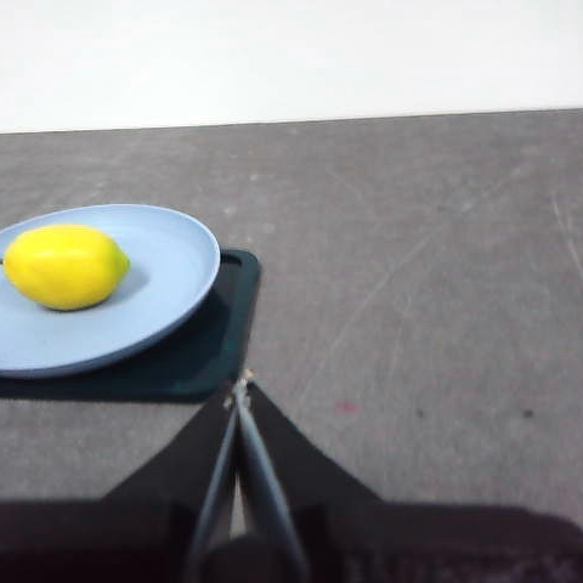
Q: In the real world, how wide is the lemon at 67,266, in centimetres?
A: I'd put it at 7.8 centimetres.
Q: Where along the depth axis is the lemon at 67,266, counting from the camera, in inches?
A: Roughly 13.5 inches.
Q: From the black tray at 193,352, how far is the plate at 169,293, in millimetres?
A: Looks like 63 millimetres.
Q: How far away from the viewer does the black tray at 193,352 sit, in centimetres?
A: That's 32.8 centimetres.
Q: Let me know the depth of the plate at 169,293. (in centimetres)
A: The depth is 37.5 centimetres.
